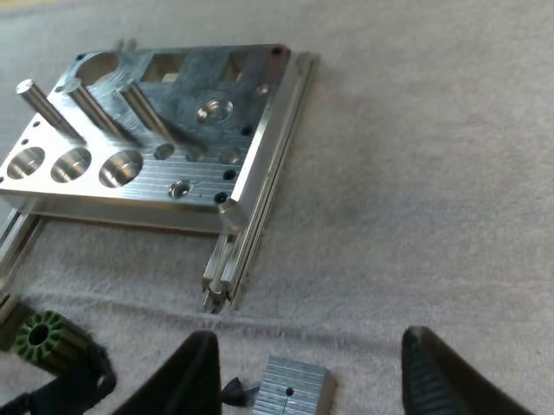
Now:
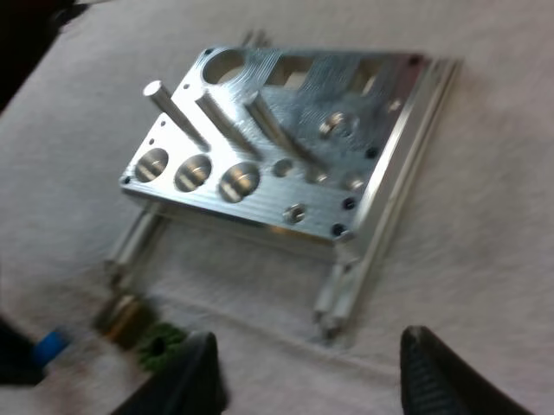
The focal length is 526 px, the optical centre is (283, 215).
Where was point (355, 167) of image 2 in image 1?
[232, 144]
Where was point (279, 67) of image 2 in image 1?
[153, 66]
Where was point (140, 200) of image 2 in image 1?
[15, 199]
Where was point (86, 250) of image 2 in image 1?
out of view
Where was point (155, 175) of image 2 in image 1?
[31, 173]
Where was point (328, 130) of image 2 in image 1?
[205, 115]
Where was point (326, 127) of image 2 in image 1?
[203, 113]
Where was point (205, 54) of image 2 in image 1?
[78, 59]
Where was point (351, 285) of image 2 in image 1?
[236, 252]
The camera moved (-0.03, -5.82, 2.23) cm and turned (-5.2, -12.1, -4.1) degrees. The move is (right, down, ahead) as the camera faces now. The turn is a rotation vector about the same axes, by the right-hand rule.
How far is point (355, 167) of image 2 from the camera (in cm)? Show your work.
In image 1: (232, 144)
Lens distortion: small
Without the rotation = (232, 144) rotated by (5.2, 12.1, 4.1) degrees = (351, 95)
Disparity in y = 95 − 167 = -72 px
Pixels from centre = 95 − 215 = -120 px
Depth = (focal length × move down − pixels from centre × move ahead) ÷ disparity = (526 × (-5.82) − (-120) × 2.23) ÷ (-72) = (-3061.32 − (-267.6)) ÷ (-72) = -2793.72 ÷ (-72) = 38.8 cm
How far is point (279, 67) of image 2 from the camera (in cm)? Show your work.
In image 1: (153, 66)
Lens distortion: small
Without the rotation = (153, 66) rotated by (5.2, 12.1, 4.1) degrees = (277, 13)
Disparity in y = 13 − 67 = -54 px
Pixels from centre = 13 − 215 = -202 px
Depth = (focal length × move down − pixels from centre × move ahead) ÷ disparity = (526 × (-5.82) − (-202) × 2.23) ÷ (-54) = (-3061.32 − (-450.46)) ÷ (-54) = -2610.86 ÷ (-54) = 48.3 cm
